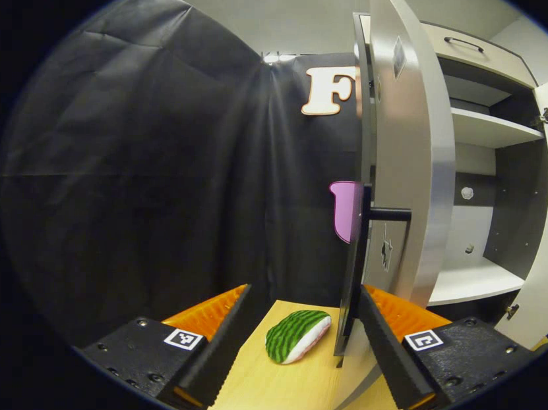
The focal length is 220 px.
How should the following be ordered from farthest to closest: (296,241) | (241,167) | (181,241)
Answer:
(296,241), (241,167), (181,241)

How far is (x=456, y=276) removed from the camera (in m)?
0.382

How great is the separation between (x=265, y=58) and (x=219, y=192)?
0.784 m

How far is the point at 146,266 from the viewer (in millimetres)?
405

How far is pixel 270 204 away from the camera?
0.879m

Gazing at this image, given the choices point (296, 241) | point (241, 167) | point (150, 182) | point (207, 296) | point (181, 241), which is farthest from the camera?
point (296, 241)

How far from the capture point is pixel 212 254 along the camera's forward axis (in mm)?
603

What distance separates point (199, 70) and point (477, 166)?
90.2 cm

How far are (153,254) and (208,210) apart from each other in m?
0.222

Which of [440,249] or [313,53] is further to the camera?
[313,53]

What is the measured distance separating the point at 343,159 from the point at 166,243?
0.684 metres

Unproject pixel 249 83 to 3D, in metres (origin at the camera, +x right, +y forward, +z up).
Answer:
(-0.117, 0.701, 0.539)

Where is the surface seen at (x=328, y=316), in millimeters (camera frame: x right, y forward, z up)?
(141, 518, -372)

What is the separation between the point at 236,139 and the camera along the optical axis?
0.682 metres

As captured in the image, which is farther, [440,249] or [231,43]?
[231,43]

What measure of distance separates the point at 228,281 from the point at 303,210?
429 millimetres

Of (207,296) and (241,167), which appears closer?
(207,296)

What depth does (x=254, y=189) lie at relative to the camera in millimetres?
811

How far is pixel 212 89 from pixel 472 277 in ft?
3.189

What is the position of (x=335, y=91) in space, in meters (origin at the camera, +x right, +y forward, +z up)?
(0.240, 0.729, 0.539)

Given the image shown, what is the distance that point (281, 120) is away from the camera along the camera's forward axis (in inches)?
32.40

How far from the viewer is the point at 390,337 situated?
6.3 cm

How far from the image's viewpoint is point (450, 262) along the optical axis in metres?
0.474
